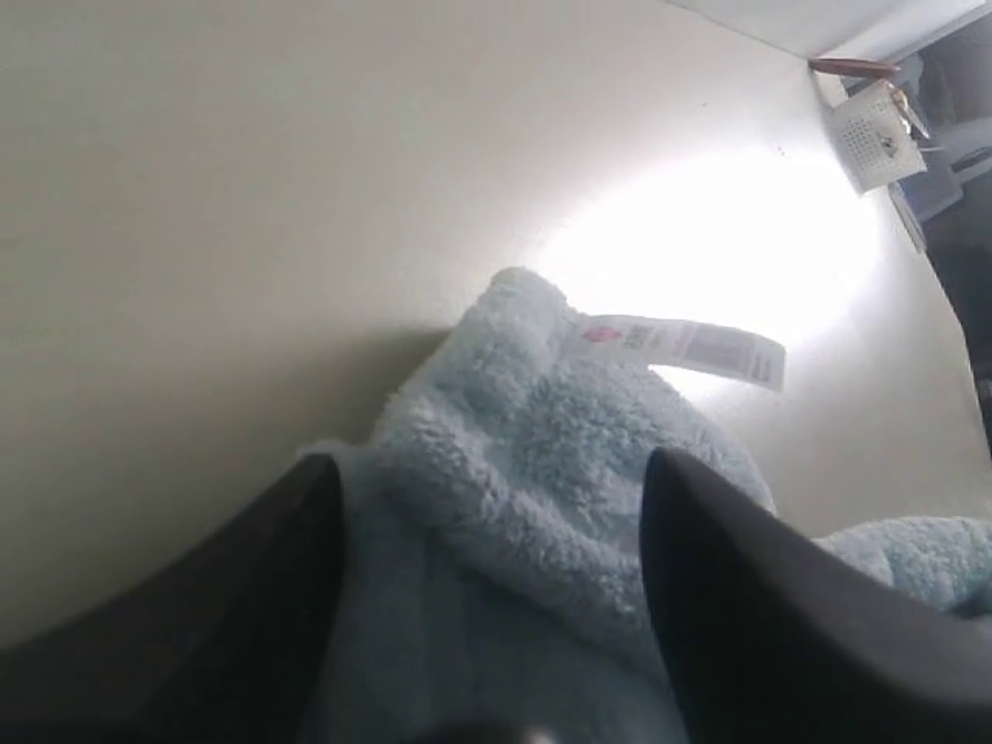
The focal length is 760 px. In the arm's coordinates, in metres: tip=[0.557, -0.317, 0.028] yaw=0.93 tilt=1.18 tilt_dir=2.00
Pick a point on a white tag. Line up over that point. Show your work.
White tag: at (682, 344)
Spot straight below the gripper: (485, 545)
Error right in the picture ~ 0.041 m
Error up in the picture ~ 0.050 m
Picture right, in the arm's axes = (cos(yaw), sin(yaw)) = (cos(0.93), sin(0.93)) = (0.598, 0.802)
Picture up, in the arm's axes = (-sin(yaw), cos(yaw)) = (-0.802, 0.598)
Move = error right * picture right + error up * picture up = 0.041 * (0.598, 0.802) + 0.050 * (-0.802, 0.598) = (-0.016, 0.063) m
Goal = tip + move = (0.557, -0.317) + (-0.016, 0.063) = (0.541, -0.254) m
Length of the move = sqrt((-0.016)**2 + 0.063**2) = 0.065 m
Already lined up (within 0.02 m)? 0.065 >= 0.02, so no
